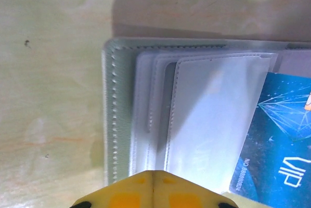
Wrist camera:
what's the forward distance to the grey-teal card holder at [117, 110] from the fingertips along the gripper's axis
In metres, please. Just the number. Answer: 0.007
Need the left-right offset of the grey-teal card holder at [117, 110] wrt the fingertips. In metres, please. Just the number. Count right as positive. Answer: -0.016
